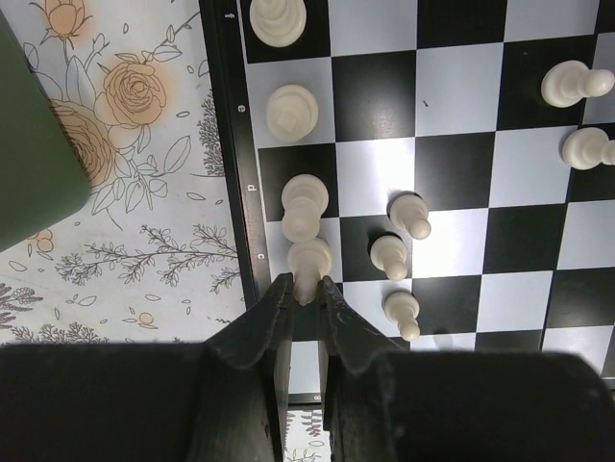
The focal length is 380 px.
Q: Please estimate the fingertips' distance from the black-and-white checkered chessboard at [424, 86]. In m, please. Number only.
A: 0.089
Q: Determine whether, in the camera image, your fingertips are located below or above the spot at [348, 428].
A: above
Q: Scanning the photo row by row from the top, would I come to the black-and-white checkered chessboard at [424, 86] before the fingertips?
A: yes
